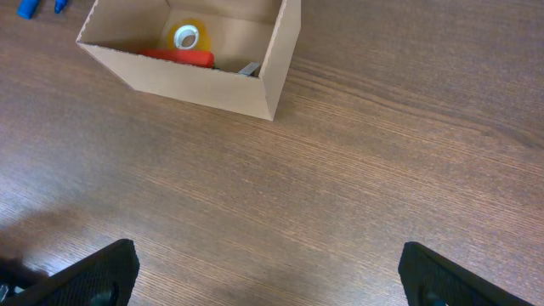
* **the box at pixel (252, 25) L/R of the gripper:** left
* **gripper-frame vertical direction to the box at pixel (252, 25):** up
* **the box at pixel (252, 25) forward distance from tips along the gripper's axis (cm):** 33.0
